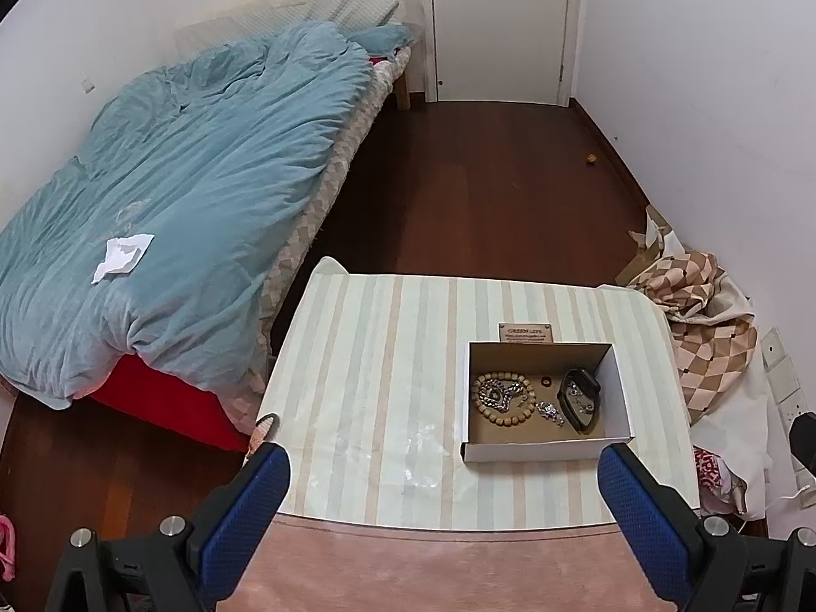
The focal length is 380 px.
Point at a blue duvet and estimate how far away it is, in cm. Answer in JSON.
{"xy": [180, 213], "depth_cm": 47.2}
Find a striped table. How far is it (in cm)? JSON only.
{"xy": [378, 386], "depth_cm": 48.0}
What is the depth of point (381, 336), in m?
0.53
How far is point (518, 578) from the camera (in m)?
0.34
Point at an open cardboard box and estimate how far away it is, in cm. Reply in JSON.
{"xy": [620, 404], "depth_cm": 38.8}
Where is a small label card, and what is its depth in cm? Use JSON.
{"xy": [527, 331], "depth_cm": 52.2}
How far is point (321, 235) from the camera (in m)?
1.36
